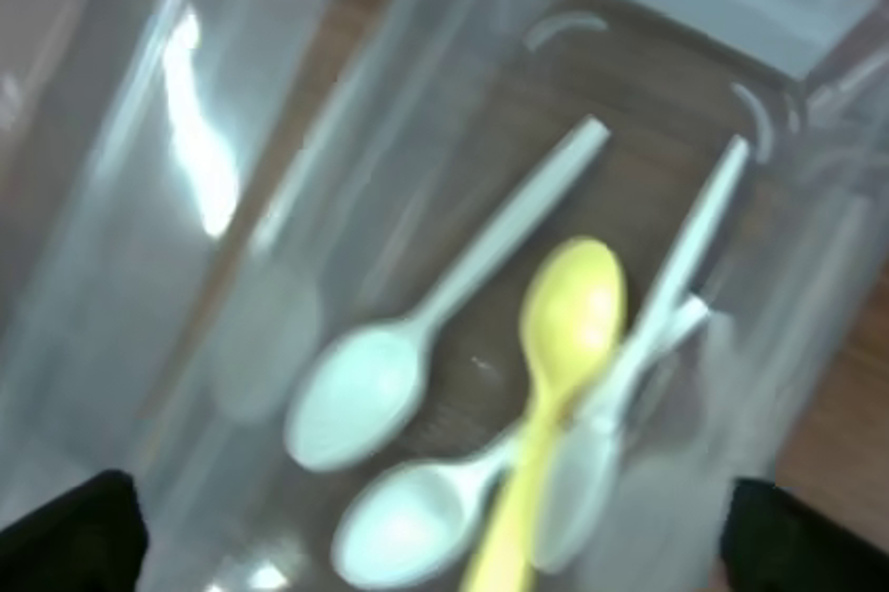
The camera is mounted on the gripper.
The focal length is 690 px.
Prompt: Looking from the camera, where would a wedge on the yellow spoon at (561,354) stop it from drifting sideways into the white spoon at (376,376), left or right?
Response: Left.

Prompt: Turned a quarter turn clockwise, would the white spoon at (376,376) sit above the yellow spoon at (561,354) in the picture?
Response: Yes.

